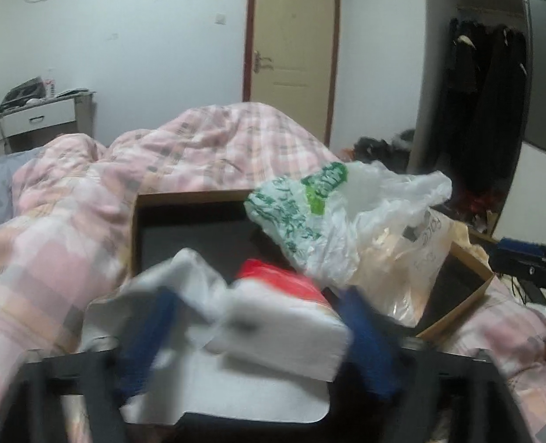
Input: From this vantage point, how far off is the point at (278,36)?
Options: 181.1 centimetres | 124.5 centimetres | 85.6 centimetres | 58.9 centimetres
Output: 181.1 centimetres
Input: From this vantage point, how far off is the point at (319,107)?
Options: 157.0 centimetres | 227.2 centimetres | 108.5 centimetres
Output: 227.2 centimetres
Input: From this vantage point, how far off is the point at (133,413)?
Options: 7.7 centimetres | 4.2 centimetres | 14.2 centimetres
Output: 7.7 centimetres
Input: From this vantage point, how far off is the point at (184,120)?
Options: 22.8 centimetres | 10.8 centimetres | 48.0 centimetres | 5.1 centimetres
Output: 48.0 centimetres
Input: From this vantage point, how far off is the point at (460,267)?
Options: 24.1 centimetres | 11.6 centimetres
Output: 24.1 centimetres
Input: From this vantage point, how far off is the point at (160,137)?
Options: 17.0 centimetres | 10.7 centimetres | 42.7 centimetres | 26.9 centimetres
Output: 42.7 centimetres
